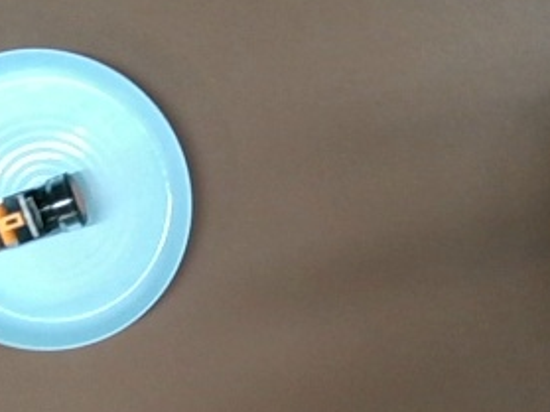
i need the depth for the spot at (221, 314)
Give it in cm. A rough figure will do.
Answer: 50 cm.
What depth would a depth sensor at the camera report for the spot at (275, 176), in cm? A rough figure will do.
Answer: 50 cm.
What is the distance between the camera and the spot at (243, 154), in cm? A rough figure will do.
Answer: 50 cm.
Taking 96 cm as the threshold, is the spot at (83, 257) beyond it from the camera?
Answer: No.
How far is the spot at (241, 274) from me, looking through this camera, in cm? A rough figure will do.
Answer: 50 cm.
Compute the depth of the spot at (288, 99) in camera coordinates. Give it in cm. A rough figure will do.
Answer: 50 cm.
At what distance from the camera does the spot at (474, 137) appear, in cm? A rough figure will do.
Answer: 51 cm.
